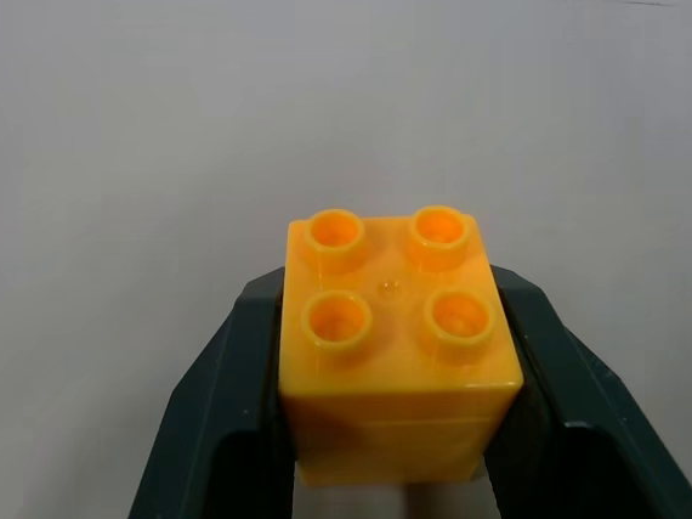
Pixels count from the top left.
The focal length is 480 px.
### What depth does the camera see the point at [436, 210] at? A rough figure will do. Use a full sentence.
The camera depth at the point at [436, 210] is 74 mm.

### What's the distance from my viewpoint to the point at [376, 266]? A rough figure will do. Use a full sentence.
From where the picture was taken, the point at [376, 266] is about 73 mm away.

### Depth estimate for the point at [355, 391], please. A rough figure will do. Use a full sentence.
The image puts the point at [355, 391] at a depth of 61 mm.

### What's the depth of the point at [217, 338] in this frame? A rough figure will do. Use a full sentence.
The camera is separated from the point at [217, 338] by 70 mm.

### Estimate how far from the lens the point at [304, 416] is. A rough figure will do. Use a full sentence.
The camera depth at the point at [304, 416] is 65 mm.

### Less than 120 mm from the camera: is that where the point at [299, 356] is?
yes

